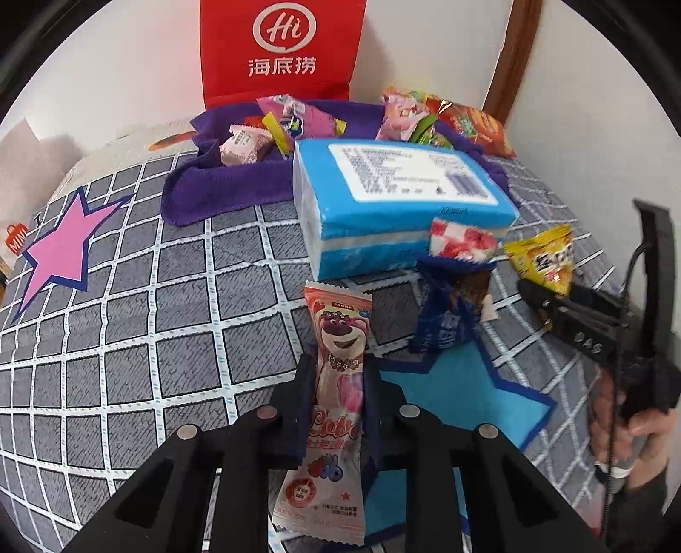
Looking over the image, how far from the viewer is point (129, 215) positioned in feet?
0.585

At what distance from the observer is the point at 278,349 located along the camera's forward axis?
135 millimetres

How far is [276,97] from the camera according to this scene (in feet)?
0.618

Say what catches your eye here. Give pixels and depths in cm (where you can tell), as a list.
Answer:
- red paper bag (281, 47)
- blue tissue pack (396, 200): 13.2 cm
- pink bear snack (339, 353): 10.8 cm

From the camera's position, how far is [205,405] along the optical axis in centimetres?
11.1

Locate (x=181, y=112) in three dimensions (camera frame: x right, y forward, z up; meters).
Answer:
(-0.279, 0.324, 0.330)

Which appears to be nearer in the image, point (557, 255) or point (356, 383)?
point (356, 383)

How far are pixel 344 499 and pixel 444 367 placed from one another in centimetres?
9.7

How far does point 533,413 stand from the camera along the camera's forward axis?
12.2 cm

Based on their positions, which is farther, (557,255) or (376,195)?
(557,255)

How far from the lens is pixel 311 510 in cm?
6.7

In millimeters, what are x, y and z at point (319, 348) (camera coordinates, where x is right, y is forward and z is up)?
(-7, 111, -23)

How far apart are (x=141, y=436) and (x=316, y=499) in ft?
0.317

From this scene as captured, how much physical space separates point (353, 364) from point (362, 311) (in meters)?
0.031

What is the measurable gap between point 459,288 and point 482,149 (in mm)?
273

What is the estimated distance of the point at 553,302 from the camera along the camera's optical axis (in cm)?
14.5

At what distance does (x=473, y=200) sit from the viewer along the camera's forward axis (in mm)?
149

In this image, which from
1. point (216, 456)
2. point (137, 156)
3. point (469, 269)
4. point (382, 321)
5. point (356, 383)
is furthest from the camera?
point (137, 156)
